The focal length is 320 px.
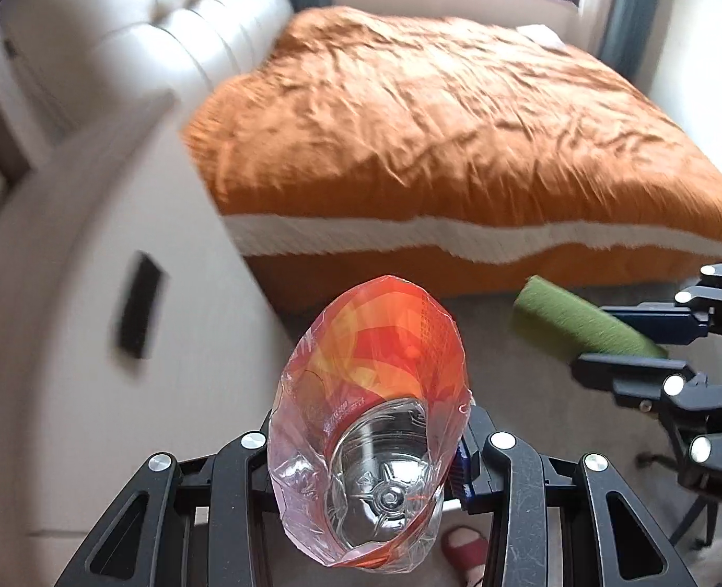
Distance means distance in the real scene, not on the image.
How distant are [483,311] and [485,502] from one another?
3.111 feet

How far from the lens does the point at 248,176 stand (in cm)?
54.7

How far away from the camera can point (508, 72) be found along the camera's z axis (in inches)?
32.94

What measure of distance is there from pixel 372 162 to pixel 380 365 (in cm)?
52.0

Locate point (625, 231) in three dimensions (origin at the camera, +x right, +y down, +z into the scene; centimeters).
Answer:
(62.8, -15.7, 56.9)

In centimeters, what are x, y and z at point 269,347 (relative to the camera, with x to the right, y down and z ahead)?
(-15.1, 8.7, 51.0)

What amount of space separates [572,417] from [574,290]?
1.440ft

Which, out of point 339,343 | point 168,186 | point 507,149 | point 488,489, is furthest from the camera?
point 507,149

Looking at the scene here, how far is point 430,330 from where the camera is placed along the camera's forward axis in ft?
0.29

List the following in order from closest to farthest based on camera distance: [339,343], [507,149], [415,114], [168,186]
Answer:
[339,343], [168,186], [507,149], [415,114]

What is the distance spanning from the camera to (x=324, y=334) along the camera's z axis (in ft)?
0.28

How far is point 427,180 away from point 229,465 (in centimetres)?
55.0

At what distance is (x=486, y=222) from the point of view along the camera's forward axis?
55.8 centimetres

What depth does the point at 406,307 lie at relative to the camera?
9.1 cm

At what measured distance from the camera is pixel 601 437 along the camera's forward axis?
0.69 m

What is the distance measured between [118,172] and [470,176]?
0.54 m

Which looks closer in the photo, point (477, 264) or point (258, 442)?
point (258, 442)

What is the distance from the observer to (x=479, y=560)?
1.754 ft

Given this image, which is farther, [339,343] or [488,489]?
[339,343]

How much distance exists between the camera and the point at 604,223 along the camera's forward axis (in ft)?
1.83

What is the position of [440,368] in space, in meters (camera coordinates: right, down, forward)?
(0.021, 0.020, 0.084)

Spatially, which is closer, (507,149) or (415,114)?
(507,149)

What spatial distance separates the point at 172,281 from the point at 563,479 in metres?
0.29
